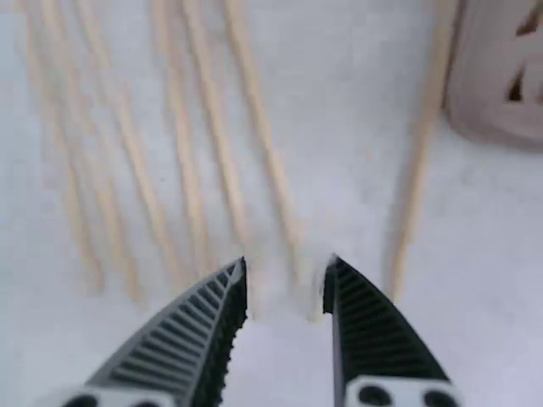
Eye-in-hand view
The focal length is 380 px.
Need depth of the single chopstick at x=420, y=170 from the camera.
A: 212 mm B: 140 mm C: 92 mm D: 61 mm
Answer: B: 140 mm
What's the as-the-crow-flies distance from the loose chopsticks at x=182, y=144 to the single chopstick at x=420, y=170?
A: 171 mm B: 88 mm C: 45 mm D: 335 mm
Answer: B: 88 mm
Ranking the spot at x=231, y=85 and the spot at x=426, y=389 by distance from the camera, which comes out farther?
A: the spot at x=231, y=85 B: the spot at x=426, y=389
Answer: A: the spot at x=231, y=85
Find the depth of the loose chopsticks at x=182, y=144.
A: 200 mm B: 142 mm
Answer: B: 142 mm
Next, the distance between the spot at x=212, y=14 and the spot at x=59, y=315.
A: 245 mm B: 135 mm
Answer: B: 135 mm
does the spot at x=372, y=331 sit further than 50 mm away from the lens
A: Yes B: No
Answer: A: Yes
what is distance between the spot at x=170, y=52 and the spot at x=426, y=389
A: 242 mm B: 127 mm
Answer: B: 127 mm
